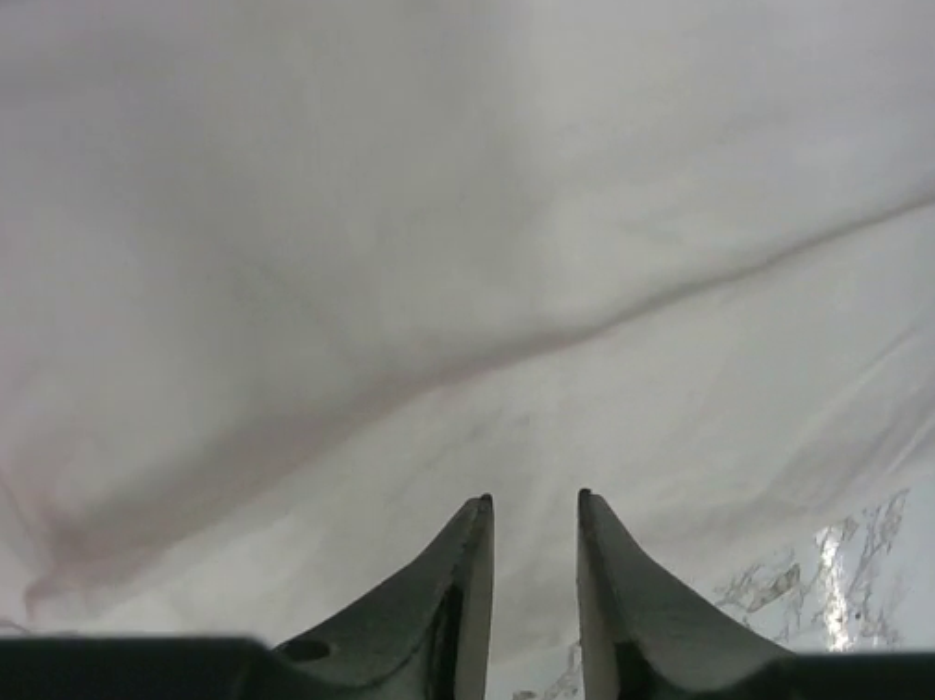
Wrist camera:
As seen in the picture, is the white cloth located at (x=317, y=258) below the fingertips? No.
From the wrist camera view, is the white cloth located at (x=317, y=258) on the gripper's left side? Yes
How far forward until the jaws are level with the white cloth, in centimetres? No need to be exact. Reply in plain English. Along where the gripper points, the separation between its tips and the white cloth is 7 cm.
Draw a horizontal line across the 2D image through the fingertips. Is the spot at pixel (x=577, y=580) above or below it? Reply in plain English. In the 2D image, the spot at pixel (x=577, y=580) is below the fingertips.
